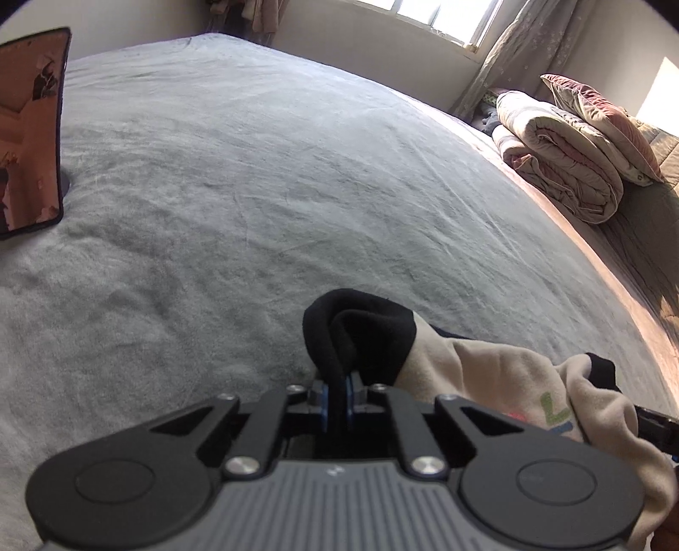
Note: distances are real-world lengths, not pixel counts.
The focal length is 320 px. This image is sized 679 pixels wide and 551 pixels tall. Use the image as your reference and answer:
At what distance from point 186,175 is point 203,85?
37.7cm

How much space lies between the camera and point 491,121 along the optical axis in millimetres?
1428

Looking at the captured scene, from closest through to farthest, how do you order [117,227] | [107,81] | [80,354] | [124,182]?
[80,354] < [117,227] < [124,182] < [107,81]

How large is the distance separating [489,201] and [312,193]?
370 millimetres

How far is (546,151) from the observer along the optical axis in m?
0.79

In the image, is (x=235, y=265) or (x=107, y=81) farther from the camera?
(x=107, y=81)

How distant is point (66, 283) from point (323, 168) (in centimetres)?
29.3

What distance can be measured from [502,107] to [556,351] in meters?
1.25

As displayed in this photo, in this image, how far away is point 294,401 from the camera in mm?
102

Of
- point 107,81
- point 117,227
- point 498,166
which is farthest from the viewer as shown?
point 498,166

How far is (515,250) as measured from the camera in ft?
1.32

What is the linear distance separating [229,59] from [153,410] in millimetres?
1049

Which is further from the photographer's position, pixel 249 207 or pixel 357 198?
pixel 357 198

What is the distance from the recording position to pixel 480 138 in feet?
3.47

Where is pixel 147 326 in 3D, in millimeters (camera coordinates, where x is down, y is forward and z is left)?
(15, 153, 103)

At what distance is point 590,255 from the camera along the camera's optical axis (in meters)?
0.59

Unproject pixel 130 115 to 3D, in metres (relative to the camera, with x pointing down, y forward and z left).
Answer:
(-0.248, 0.310, 0.276)

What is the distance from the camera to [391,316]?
16.3cm

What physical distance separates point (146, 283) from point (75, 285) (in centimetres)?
5.0

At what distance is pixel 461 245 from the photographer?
342mm

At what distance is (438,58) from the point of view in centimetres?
175.2

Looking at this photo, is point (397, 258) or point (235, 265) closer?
point (235, 265)

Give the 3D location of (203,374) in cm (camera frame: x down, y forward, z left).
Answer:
(3.8, 14.9, 6.7)
